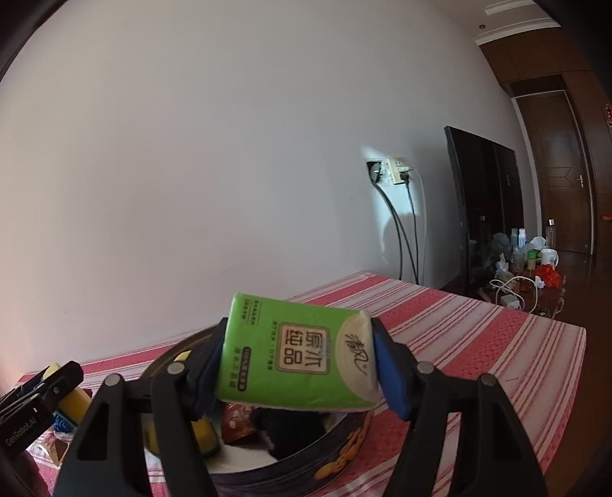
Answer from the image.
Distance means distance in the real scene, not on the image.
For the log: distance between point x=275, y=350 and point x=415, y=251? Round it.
~73 cm
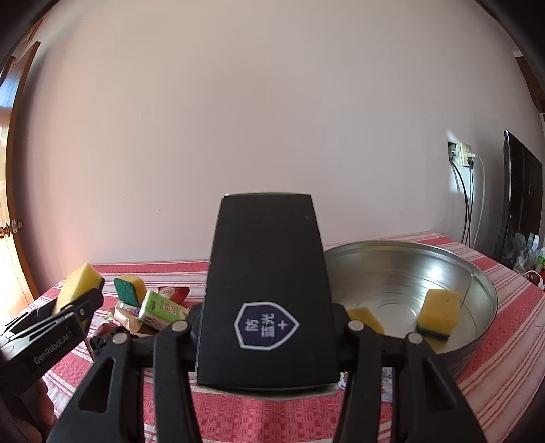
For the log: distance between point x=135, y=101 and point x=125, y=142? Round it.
~12 cm
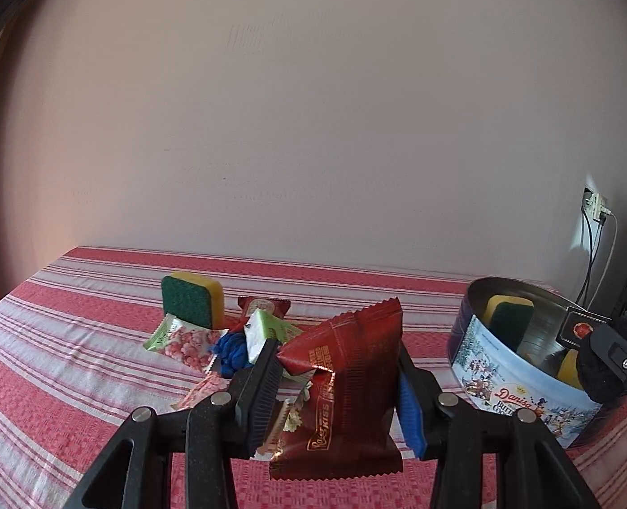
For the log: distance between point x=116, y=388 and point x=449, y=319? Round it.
~40 cm
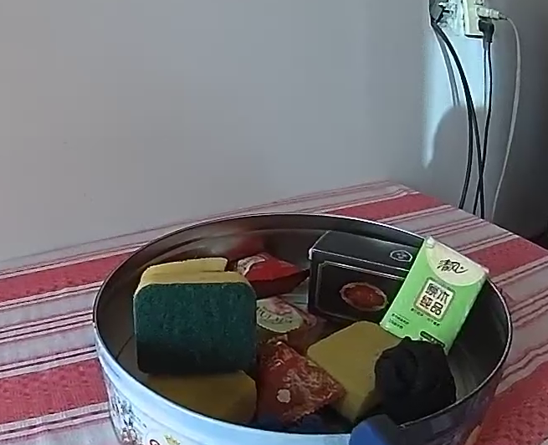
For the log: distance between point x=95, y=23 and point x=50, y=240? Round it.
~24 cm
